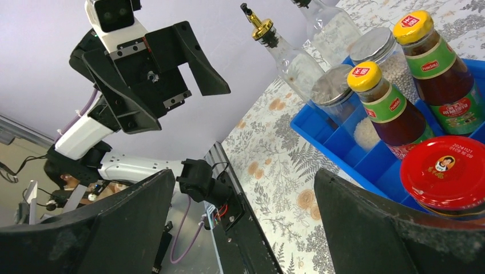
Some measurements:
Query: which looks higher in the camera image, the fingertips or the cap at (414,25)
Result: the cap at (414,25)
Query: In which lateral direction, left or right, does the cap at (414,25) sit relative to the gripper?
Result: right
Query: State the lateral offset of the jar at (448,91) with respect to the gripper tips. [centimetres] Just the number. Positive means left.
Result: -22.5
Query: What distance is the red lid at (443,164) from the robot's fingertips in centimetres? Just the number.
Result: 17.5
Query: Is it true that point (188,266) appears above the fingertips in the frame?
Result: no
